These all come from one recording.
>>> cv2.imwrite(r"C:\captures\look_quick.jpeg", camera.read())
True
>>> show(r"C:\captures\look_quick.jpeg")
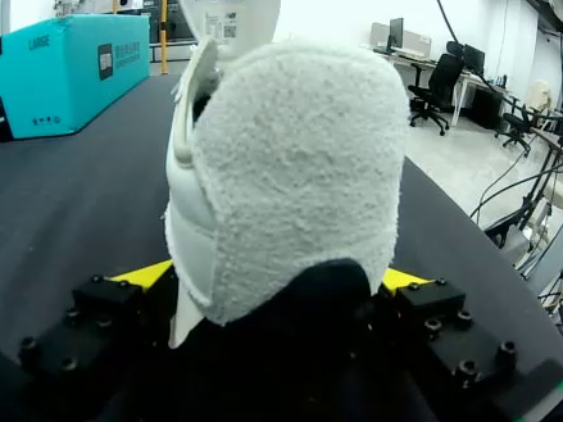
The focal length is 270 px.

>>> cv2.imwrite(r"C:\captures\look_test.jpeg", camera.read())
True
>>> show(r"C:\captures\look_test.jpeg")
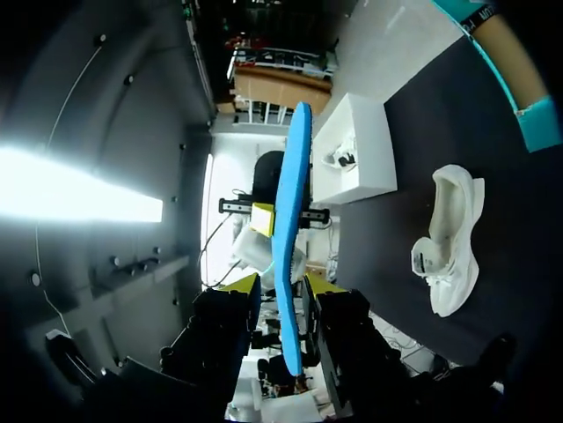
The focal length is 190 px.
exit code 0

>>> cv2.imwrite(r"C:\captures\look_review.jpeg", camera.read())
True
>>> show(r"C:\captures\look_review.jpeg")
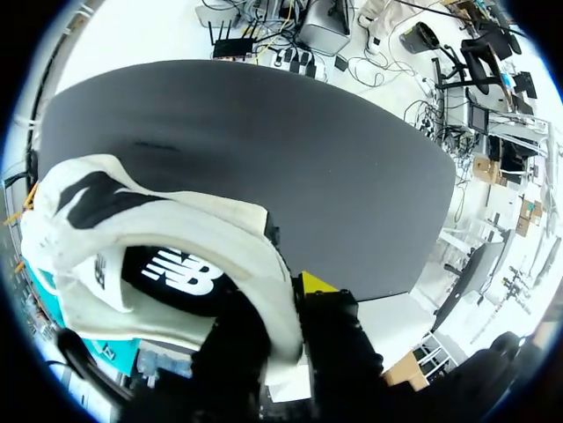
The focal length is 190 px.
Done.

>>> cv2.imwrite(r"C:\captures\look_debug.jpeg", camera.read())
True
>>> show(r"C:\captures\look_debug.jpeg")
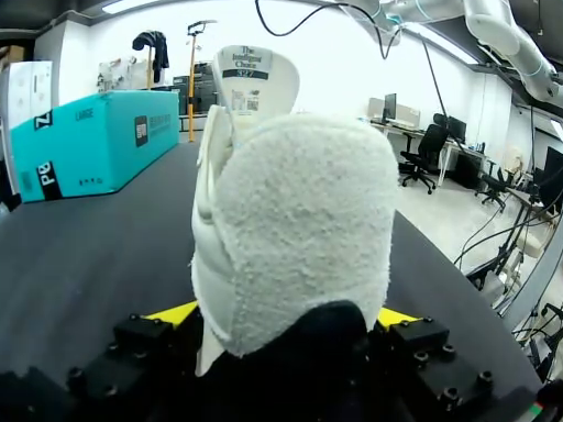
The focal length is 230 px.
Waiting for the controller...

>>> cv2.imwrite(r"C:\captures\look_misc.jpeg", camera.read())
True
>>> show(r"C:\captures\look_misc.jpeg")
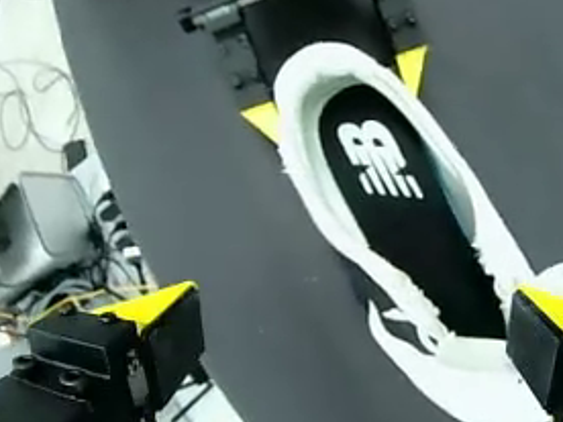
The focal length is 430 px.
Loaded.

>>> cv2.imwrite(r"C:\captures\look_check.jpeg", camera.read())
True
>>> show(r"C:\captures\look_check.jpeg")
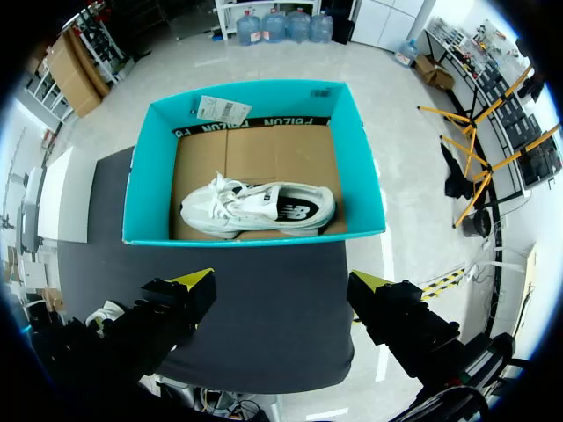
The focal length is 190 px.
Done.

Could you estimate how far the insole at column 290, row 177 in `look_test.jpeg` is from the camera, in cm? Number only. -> 11.3
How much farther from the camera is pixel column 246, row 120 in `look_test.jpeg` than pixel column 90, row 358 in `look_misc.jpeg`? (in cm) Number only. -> 466.9
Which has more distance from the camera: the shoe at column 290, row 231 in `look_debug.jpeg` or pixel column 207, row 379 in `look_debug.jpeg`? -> pixel column 207, row 379 in `look_debug.jpeg`
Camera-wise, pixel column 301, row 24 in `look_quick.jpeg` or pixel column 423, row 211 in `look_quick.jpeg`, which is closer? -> pixel column 423, row 211 in `look_quick.jpeg`
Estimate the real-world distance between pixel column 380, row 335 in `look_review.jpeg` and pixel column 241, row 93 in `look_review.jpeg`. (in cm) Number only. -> 48.3
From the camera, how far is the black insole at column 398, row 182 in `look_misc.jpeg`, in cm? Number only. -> 24.9
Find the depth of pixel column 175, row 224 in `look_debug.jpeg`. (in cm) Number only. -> 22.6
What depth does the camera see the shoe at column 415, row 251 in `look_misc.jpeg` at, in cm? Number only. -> 24.8
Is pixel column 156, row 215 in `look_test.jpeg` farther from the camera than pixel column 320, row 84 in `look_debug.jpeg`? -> No.
